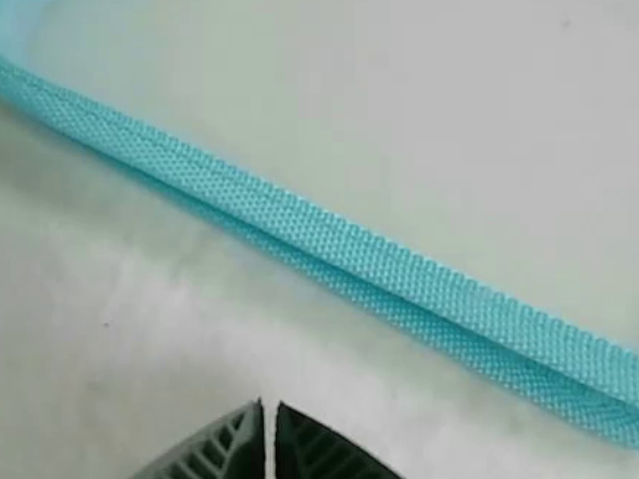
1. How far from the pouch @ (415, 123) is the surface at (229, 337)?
about 79 mm
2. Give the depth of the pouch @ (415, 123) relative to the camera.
about 191 mm
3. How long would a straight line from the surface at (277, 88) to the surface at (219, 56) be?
about 22 mm
